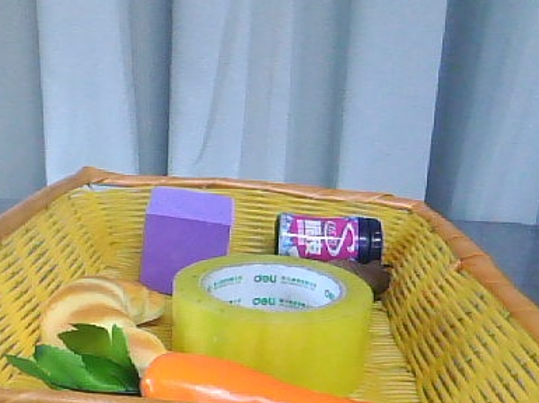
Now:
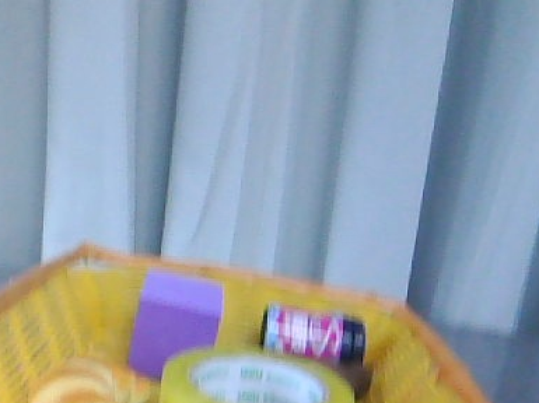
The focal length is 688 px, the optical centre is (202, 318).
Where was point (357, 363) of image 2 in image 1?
[376, 259]
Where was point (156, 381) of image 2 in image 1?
[168, 292]
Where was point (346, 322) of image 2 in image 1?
[362, 223]
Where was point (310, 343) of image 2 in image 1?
[325, 244]
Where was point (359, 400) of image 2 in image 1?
[378, 295]
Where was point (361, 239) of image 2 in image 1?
[374, 140]
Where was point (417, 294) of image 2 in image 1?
[435, 194]
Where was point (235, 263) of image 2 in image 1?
[245, 177]
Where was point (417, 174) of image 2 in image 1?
[429, 64]
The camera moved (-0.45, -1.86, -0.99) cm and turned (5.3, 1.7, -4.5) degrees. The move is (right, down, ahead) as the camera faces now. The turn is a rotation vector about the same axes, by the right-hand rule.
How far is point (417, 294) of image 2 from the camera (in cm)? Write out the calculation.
In image 1: (435, 194)
Lens distortion: small
Without the rotation = (435, 194) rotated by (-5.3, -1.7, 4.5) degrees = (416, 277)
Disparity in y = 277 - 294 = -17 px
Pixels from centre = 277 - 318 = -41 px
Depth = (focal length · move down - pixels from centre · move ahead) / disparity = (688 · (-1.86) - (-41) · (-0.99)) / (-17) = (-1279.68 - 40.59) / (-17) = -1320.27 / (-17) = 77.7 cm
